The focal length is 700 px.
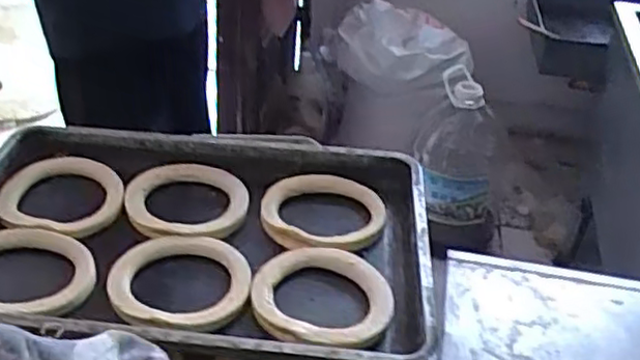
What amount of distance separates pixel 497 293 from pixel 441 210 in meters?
1.575

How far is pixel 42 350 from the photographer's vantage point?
38.1 cm

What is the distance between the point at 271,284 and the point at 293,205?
0.714ft

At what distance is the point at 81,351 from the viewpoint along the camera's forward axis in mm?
392

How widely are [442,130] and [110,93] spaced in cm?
134.5

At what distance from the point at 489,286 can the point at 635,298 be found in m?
0.164

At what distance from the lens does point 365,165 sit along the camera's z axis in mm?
1098

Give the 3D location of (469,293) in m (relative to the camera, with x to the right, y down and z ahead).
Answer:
(0.166, 0.125, 0.787)

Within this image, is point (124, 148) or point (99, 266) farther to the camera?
point (124, 148)

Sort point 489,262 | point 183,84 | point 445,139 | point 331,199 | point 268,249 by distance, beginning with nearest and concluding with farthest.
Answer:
point 489,262, point 268,249, point 331,199, point 183,84, point 445,139

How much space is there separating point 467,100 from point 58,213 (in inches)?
71.61

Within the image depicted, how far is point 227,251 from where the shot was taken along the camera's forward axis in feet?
3.041

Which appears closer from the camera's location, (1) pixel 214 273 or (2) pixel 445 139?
(1) pixel 214 273

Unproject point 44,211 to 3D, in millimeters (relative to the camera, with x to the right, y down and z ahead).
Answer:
(-398, 45, 1006)

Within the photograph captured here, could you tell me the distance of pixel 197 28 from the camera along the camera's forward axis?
4.932ft

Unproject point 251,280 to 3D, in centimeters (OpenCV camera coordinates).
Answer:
(-8.6, 12.5, 87.5)

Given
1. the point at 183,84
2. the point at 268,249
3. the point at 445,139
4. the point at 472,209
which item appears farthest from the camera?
the point at 445,139

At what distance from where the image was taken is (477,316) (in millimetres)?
752

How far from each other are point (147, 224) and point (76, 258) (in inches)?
4.79

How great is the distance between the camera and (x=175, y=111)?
5.312 feet

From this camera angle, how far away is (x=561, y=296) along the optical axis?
791 millimetres

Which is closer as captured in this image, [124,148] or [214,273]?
[214,273]

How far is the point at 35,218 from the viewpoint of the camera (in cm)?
97.8
